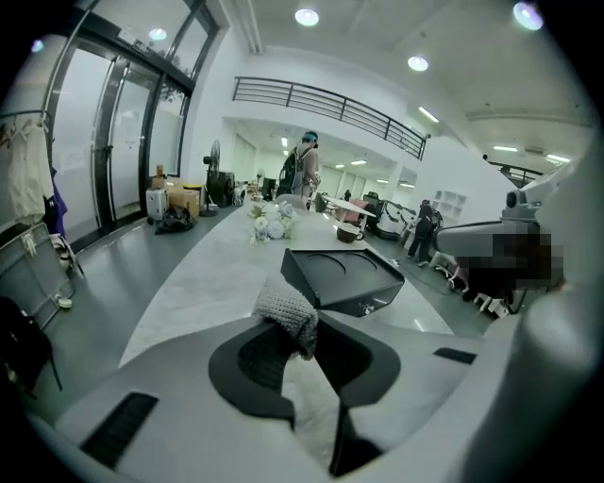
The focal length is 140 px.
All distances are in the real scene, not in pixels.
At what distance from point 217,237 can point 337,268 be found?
36.2 cm

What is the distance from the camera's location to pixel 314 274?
0.236 m

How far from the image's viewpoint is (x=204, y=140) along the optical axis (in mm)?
2403

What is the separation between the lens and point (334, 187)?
206.11 inches

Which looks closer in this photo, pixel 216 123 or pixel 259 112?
pixel 216 123

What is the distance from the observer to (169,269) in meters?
1.024

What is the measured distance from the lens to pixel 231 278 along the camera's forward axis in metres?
0.273

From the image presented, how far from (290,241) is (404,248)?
4125mm

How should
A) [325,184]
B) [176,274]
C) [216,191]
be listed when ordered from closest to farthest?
[176,274]
[216,191]
[325,184]

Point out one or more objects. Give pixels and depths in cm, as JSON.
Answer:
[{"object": "cloth", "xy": [289, 310], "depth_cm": 8.6}, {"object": "black box", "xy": [341, 276], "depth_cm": 25.0}]

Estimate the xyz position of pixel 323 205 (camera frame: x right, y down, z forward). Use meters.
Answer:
(0.378, -0.586, 2.229)

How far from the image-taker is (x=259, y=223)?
442 mm

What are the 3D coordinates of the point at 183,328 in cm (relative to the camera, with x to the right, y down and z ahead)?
(-16.6, 12.5, 15.2)

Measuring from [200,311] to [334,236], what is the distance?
58.7cm

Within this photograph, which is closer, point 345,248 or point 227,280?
point 227,280

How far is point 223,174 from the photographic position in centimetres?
268.3

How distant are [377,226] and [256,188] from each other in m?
4.801

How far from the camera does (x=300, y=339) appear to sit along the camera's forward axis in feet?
0.295
